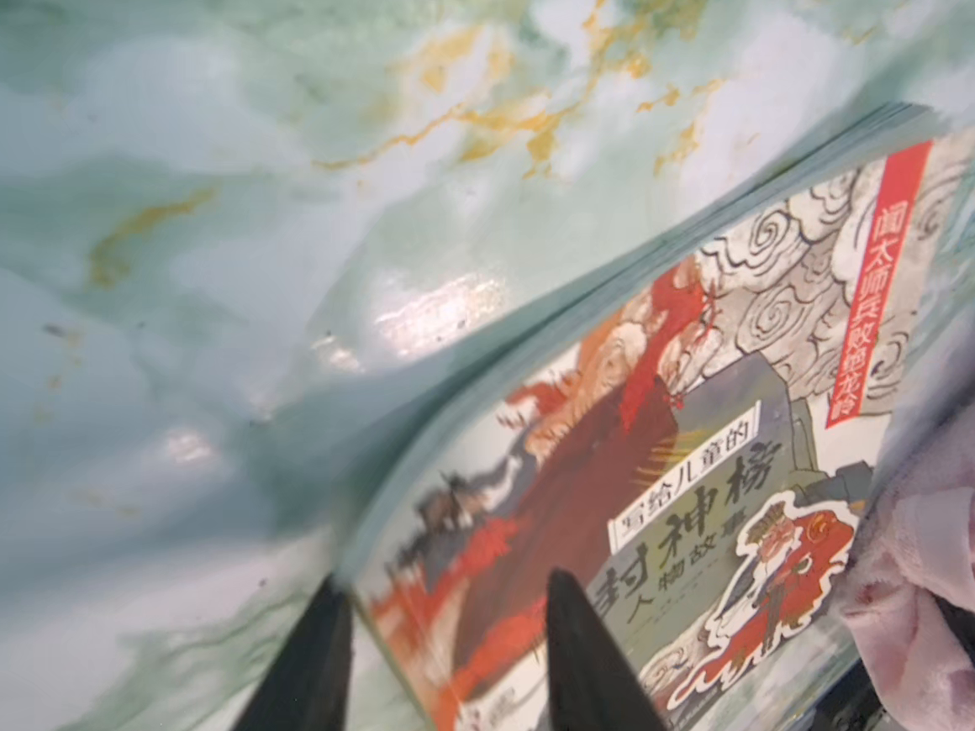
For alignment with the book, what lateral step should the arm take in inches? Right: 2.0 inches.
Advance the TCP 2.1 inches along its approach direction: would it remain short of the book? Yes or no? No.
